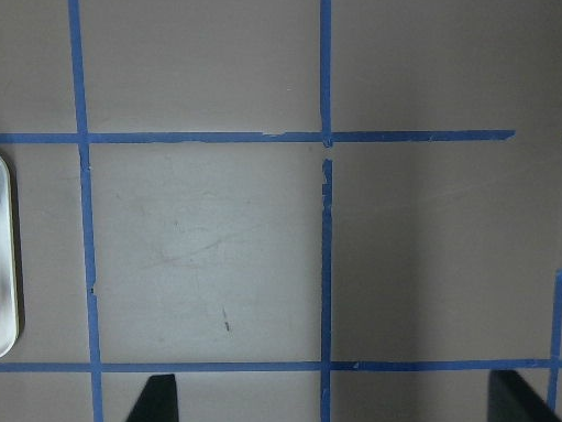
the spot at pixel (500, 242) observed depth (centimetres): 51.8
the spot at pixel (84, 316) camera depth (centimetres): 53.5
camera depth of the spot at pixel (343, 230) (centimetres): 51.7
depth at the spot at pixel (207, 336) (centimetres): 53.7
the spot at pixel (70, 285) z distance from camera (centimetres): 52.9
